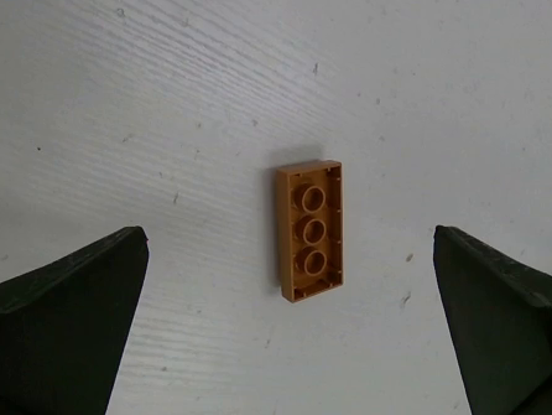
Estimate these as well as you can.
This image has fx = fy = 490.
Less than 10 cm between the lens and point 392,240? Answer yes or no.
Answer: No
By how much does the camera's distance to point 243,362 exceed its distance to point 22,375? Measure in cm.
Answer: 14.8 cm
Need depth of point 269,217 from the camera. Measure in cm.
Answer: 22.7 cm
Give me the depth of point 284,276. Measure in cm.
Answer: 23.2 cm
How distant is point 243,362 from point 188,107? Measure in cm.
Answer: 12.5 cm
